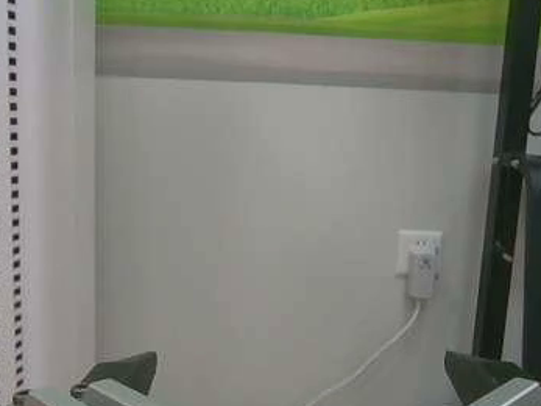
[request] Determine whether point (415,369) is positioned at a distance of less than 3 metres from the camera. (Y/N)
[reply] Y
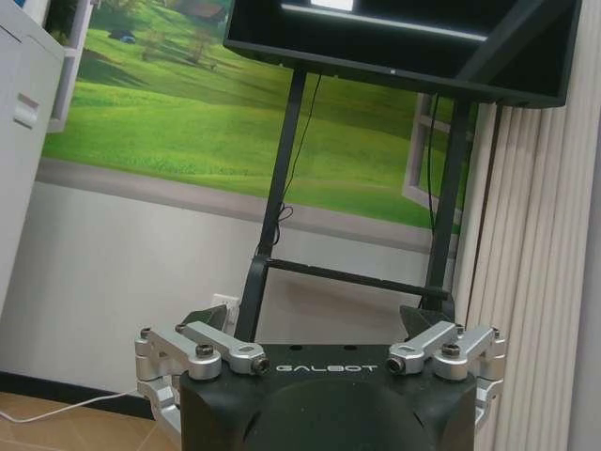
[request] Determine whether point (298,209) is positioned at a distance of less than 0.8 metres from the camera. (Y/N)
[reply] N
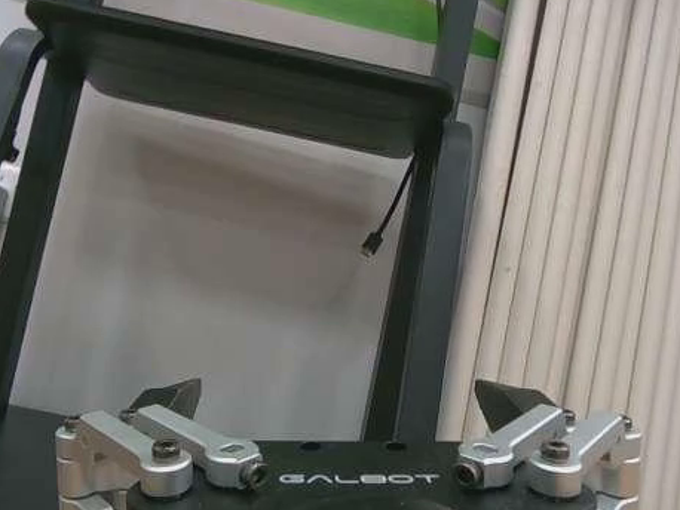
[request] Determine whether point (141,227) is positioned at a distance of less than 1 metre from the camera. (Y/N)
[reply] Y
